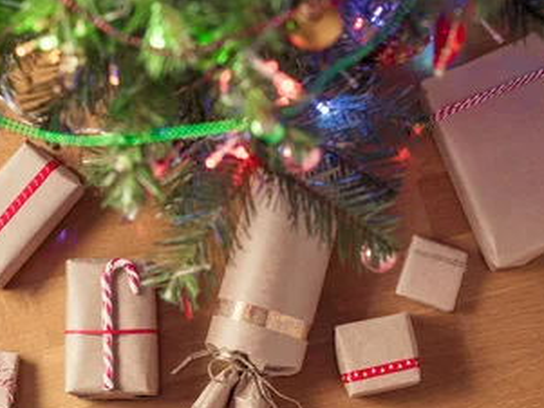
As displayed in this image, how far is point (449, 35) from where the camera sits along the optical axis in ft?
3.01

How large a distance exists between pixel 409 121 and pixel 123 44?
467 millimetres

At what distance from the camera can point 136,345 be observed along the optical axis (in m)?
1.25

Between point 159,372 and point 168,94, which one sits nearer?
point 168,94

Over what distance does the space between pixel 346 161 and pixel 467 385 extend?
1.74 ft

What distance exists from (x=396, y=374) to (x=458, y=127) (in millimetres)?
351

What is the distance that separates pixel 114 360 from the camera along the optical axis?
1.24m

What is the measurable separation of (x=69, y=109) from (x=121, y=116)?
6 centimetres

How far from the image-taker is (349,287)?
1341 millimetres

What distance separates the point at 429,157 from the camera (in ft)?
4.45

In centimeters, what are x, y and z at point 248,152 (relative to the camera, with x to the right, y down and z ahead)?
(-2, -5, 91)

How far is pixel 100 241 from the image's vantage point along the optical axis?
1326 millimetres

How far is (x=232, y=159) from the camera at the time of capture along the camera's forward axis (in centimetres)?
92

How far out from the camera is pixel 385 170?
0.98 meters

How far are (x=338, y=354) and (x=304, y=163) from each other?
1.93ft

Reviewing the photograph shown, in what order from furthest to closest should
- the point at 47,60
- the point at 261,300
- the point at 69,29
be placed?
the point at 261,300, the point at 47,60, the point at 69,29

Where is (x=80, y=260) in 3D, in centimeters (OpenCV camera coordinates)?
(-27, 8, 125)

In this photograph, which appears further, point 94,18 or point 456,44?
point 456,44

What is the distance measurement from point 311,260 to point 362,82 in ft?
0.89

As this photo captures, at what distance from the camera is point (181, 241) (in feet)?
2.89

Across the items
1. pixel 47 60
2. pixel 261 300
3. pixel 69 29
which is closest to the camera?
pixel 69 29

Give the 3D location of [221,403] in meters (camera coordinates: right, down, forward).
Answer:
(-0.07, 0.27, 1.24)
